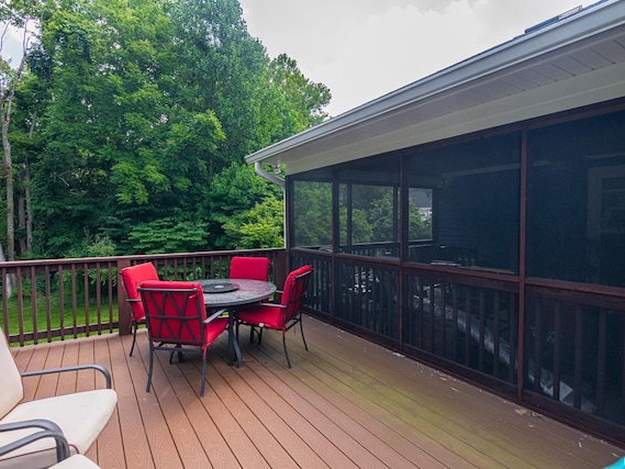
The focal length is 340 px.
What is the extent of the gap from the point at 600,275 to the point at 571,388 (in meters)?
1.03

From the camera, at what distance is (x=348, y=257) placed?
4.40m

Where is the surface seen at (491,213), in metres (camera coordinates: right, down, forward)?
(2.19, -0.26, 4.24)

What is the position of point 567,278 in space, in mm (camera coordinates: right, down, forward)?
(2136, 369, 2922)

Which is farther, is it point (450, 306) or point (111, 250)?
point (111, 250)

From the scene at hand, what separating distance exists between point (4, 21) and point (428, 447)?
1615cm

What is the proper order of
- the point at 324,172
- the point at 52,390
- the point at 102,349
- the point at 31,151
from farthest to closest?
the point at 31,151 > the point at 324,172 > the point at 102,349 > the point at 52,390

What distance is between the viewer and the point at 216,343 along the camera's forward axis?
13.3ft

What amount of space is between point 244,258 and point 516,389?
10.7 feet

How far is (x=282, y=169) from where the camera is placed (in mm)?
10224

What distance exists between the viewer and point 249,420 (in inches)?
95.0

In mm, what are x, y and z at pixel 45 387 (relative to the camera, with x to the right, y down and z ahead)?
(-2285, 1306, 2820)

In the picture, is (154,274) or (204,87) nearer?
(154,274)

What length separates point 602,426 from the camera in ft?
7.45

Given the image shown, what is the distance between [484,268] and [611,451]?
142cm

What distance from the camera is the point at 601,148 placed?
8.48 ft

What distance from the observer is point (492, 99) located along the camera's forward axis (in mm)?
2739

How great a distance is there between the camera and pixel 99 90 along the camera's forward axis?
955cm

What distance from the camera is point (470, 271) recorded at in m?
3.03

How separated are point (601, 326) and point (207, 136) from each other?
9.48 m

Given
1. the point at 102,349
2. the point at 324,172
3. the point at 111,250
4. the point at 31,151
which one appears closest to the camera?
the point at 102,349

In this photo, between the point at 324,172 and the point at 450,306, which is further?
the point at 324,172

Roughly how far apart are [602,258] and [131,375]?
13.8ft
